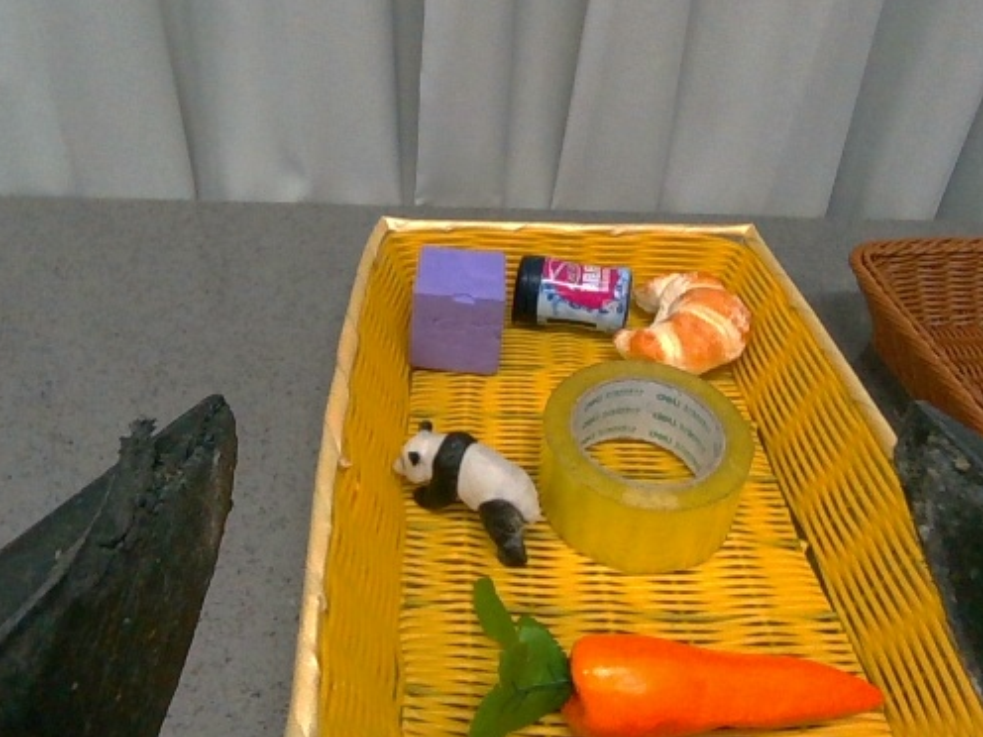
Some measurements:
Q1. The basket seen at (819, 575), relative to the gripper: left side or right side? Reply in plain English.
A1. Relative to the gripper, the basket seen at (819, 575) is on the right.

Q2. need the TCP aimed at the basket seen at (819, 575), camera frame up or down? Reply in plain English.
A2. In the wrist camera frame, the gripper points at the basket seen at (819, 575) by going down.

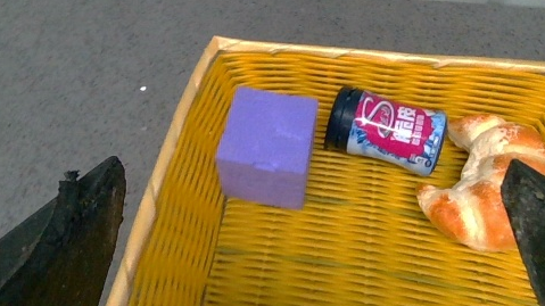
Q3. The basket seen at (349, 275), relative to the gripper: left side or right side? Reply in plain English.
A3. Relative to the gripper, the basket seen at (349, 275) is on the right.

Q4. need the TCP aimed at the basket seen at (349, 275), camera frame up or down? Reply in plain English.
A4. In the wrist camera frame, the gripper points at the basket seen at (349, 275) by going down.

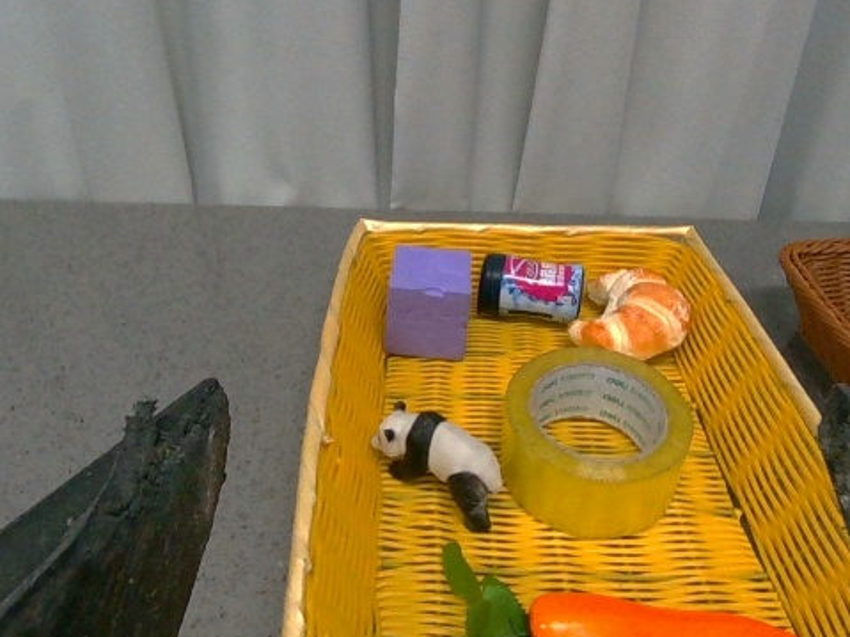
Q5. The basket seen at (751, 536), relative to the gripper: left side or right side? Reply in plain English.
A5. Relative to the gripper, the basket seen at (751, 536) is on the right.

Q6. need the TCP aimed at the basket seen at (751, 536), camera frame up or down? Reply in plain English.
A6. In the wrist camera frame, the gripper points at the basket seen at (751, 536) by going down.

